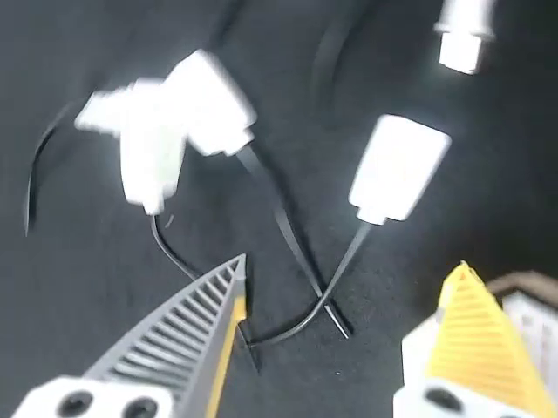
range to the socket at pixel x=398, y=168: 216 millimeters
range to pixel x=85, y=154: 273 millimeters
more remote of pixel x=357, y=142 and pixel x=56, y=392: pixel x=357, y=142
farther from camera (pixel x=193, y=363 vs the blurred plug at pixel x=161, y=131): the blurred plug at pixel x=161, y=131
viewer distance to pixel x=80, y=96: 265 millimeters
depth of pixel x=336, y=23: 214 millimeters
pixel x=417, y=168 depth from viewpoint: 214 millimeters
